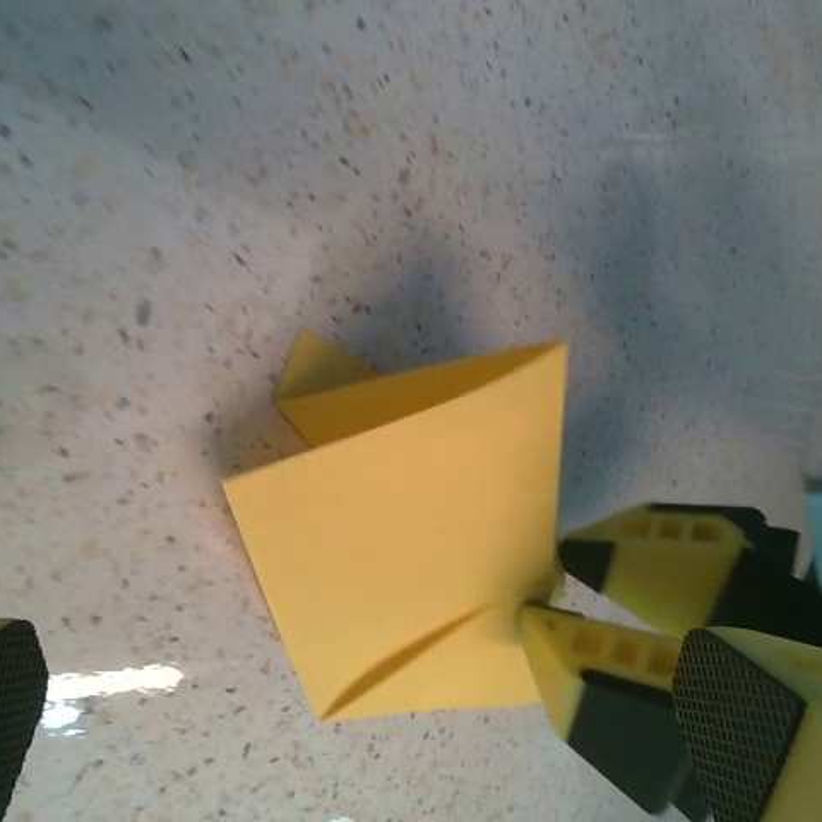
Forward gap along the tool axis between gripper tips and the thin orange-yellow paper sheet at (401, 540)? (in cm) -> 8.0 cm more.
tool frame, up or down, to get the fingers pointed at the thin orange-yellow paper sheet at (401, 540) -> In the gripper's own frame, the vertical direction toward the thin orange-yellow paper sheet at (401, 540) is down.
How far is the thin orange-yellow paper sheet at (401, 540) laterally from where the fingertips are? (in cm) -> Roughly 1.2 cm right for the thin orange-yellow paper sheet at (401, 540).
